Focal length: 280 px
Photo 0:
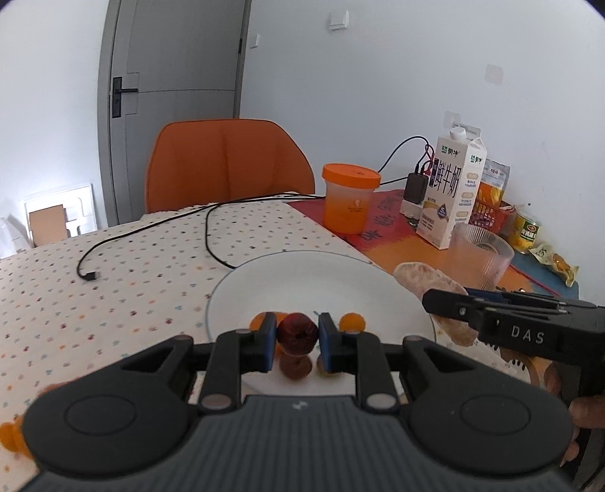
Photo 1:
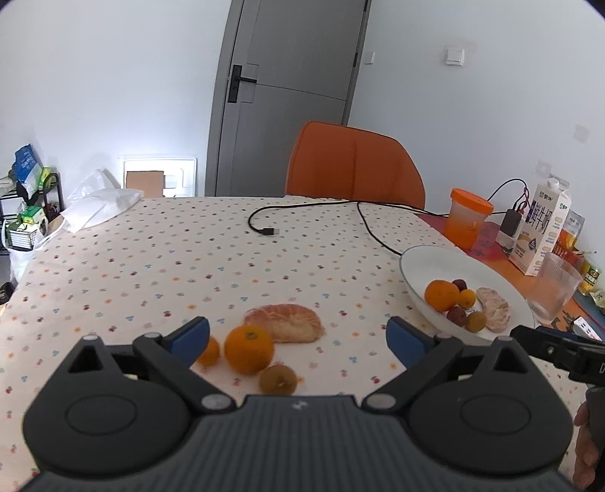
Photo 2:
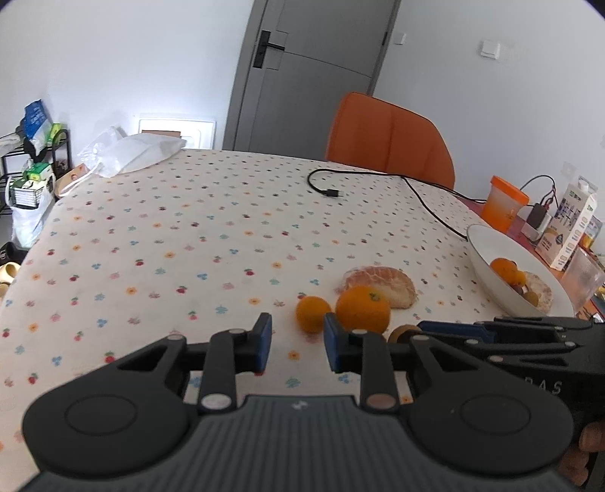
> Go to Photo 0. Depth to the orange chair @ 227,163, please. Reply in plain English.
Looks like 29.3 inches.
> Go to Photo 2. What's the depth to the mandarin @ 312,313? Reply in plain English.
Roughly 7.0 inches.
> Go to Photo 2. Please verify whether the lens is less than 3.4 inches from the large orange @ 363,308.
no
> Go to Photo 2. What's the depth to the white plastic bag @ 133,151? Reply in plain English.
It's about 11.9 inches away.
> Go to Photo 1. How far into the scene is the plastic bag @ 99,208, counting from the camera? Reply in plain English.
Estimated at 13.6 inches.
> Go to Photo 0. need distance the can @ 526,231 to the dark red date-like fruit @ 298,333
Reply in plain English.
Roughly 26.3 inches in a straight line.
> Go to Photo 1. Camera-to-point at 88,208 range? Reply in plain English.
About 13.1 inches from the camera.
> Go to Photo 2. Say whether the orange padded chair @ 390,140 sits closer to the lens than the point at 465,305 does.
no
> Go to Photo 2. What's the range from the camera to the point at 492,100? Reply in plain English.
About 33.4 inches from the camera.
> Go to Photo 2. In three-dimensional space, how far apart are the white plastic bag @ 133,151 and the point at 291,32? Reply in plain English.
About 58.6 inches.
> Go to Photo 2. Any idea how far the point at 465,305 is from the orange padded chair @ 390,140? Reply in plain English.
I'd say 26.7 inches.
